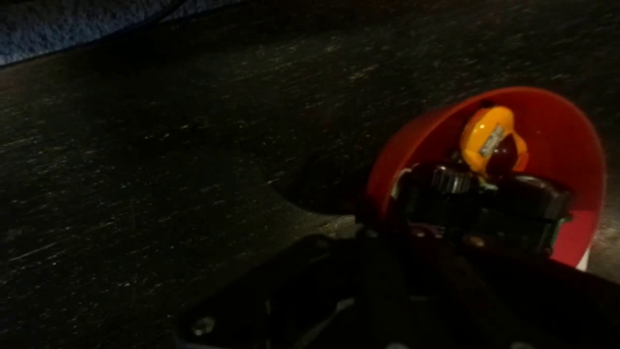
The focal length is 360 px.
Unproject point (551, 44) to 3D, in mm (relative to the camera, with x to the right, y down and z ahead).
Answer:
(180, -100, 267)

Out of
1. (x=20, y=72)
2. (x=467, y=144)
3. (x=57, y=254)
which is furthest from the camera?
(x=57, y=254)

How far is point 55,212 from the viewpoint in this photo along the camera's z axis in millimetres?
219

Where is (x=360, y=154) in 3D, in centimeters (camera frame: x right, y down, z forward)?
(3.4, -1.6, 25.0)

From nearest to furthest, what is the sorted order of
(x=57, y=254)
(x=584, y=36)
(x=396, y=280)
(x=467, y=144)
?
(x=396, y=280) → (x=467, y=144) → (x=57, y=254) → (x=584, y=36)

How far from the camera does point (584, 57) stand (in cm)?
27.6

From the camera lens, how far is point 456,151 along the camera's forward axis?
188 mm

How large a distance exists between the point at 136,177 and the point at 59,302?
0.308ft

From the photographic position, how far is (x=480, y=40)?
0.835ft

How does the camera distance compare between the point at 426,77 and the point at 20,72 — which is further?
the point at 426,77

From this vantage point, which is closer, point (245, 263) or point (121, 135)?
point (121, 135)

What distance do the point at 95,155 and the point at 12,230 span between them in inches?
2.62

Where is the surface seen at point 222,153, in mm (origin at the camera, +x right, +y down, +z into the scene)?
(-59, -16, 232)

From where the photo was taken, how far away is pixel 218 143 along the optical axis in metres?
0.230

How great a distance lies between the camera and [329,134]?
24.4 cm

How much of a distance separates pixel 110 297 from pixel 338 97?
0.660 feet

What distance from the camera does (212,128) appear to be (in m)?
0.228

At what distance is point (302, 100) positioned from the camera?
0.237 m

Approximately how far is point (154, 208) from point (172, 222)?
0.014m

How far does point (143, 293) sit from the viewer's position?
0.237 metres

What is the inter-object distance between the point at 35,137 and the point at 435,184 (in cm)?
22.7

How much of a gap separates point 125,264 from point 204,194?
6.8 cm

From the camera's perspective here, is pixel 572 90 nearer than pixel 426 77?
No
